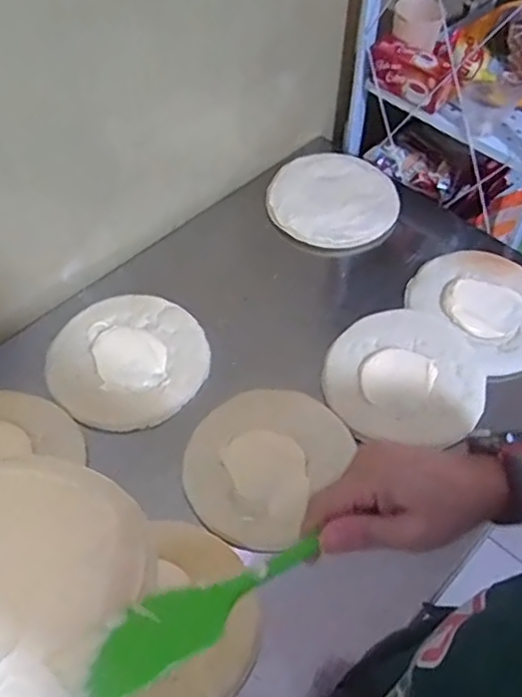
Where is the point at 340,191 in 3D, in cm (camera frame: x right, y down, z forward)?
(12.4, -24.6, 101.3)

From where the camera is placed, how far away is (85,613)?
1.065 ft

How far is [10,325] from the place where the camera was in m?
0.838

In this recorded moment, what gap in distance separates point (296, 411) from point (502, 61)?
623mm

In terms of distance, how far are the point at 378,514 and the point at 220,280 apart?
633 millimetres

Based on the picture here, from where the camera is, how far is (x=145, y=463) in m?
0.748

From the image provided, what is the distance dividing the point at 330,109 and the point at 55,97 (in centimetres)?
48.1

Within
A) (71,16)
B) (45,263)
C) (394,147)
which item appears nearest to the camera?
(71,16)

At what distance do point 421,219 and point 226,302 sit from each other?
1.132 ft

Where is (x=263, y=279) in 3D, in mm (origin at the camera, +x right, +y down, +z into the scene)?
(3, -104, 965)

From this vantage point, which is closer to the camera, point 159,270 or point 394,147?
point 159,270

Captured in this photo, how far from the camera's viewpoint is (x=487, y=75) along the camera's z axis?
0.959 metres

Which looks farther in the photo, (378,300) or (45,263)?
(378,300)

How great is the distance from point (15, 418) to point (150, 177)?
1.279 ft

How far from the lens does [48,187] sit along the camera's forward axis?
30.76 inches

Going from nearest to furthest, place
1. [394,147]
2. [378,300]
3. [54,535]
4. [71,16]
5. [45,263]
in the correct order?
1. [54,535]
2. [71,16]
3. [45,263]
4. [378,300]
5. [394,147]

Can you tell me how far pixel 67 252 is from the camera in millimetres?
855

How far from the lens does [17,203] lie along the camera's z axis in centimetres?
75.5

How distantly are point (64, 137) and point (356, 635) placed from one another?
26.17 inches

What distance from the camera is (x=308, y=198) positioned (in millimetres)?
1015

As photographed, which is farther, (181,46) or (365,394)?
(181,46)

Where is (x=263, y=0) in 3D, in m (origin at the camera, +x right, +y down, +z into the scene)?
(0.003, -0.476, 0.888)

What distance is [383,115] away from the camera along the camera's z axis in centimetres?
102.6
